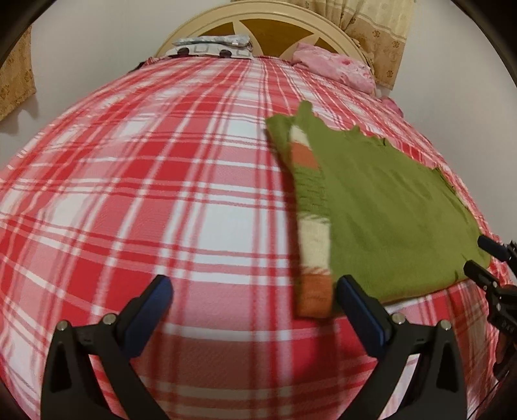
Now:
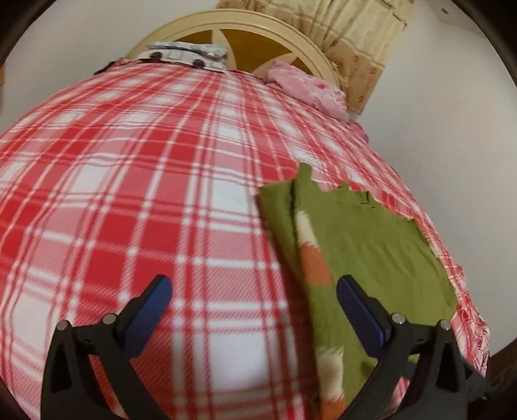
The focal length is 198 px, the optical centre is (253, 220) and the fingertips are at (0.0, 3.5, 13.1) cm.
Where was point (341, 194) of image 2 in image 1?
[351, 134]
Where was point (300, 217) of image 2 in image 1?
[294, 129]
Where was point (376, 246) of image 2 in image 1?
[388, 173]
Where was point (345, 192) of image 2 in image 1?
[357, 134]
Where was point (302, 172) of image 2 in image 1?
[304, 106]
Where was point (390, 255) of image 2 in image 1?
[403, 182]
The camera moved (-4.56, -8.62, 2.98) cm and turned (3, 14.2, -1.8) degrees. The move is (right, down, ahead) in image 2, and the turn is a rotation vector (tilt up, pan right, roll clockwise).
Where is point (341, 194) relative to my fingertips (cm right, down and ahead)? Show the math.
Match in image 1: (351, 134)
Lens distortion: too large to triangulate
Depth by eye ≈ 29.8 cm
Right of the camera ≈ 14.4 cm
Down from the camera ≈ -4.3 cm
Offset = (right, down, depth) - fingertips = (14.4, -4.3, 29.8) - (0.0, 3.5, 13.1) = (14.4, -7.8, 16.7) cm
Between the fingers? no
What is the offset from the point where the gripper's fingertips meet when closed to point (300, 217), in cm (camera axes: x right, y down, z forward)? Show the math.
Match in image 1: (294, 129)
Lens distortion: too large to triangulate
Depth by eye ≈ 17.9 cm
Right of the camera ≈ 4.4 cm
Down from the camera ≈ -0.3 cm
Offset = (right, down, depth) - fingertips = (4.4, -0.3, 17.9) - (0.0, 3.5, 13.1) = (4.4, -3.8, 4.8) cm
Between the fingers? no
